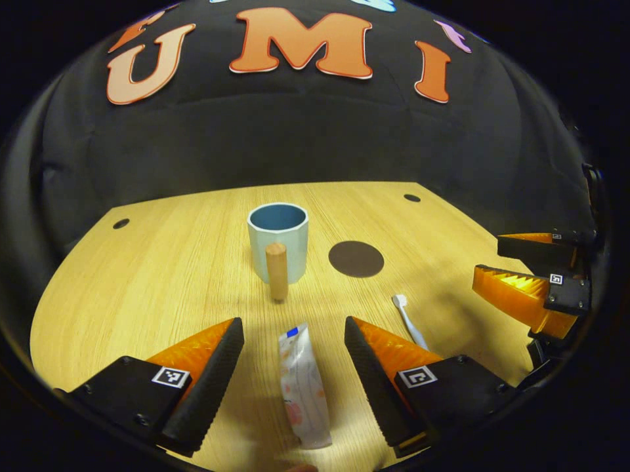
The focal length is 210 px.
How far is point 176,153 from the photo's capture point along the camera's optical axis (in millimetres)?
469

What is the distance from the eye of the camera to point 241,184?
1.932ft

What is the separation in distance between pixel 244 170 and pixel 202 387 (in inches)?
23.79

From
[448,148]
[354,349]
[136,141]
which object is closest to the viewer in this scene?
[354,349]

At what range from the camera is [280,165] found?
576 mm

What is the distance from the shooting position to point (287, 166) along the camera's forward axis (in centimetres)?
58.3

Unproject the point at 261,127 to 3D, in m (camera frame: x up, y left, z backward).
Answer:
(0.335, 0.136, -0.485)

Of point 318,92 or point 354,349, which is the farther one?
point 318,92

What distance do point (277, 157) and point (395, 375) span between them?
0.604 meters

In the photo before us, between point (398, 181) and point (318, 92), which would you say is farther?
point (398, 181)

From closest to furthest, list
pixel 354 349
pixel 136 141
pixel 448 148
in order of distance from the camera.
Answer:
pixel 354 349 → pixel 136 141 → pixel 448 148

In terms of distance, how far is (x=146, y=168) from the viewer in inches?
18.32

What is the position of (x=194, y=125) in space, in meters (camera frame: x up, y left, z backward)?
(0.350, 0.318, -0.430)

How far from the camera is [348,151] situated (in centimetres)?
58.6

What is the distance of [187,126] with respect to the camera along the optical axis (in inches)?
16.73

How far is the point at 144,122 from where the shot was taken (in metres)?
0.364

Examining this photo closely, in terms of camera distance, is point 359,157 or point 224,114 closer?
point 224,114

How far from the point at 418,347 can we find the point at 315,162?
1.952ft

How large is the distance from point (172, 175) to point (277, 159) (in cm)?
33.4

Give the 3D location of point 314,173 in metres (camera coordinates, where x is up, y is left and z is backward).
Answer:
(0.217, -0.002, -0.615)

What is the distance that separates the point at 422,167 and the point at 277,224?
625 millimetres

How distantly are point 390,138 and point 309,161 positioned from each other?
272 mm

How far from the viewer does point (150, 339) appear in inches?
6.90
